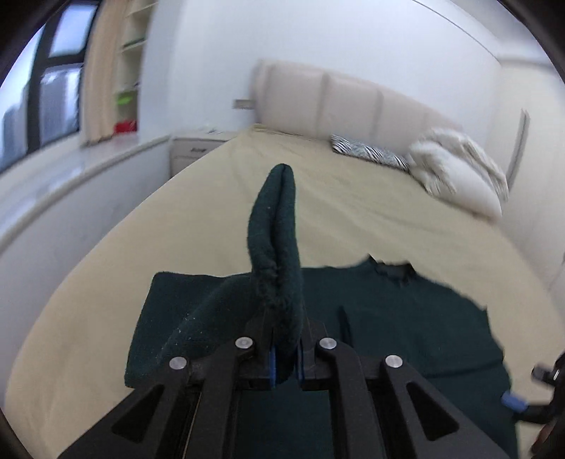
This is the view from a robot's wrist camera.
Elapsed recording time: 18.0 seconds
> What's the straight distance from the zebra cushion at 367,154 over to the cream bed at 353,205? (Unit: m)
~0.89 meters.
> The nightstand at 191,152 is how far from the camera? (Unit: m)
~1.74 meters.
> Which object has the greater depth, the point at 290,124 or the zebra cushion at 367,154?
The point at 290,124.
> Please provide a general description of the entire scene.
The photo shows a bedroom with a cream-covered bed on which a dark green garment is spread, with part of it raised upright near the centre. A pale padded headboard, a black-and-white patterned item and bulky white bedding are visible at the far end of the bed. A window stands on the left, and dark mechanical parts appear along the lower edge of the view.
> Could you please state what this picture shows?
The picture shows a dark green garment on a cream-covered bed in a bedroom, with part of the fabric lifted above a dark gripper.
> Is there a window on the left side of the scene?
Yes, there is a window on the left side.
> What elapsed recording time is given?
18.0 seconds
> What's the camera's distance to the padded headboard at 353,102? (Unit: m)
~1.36 meters.
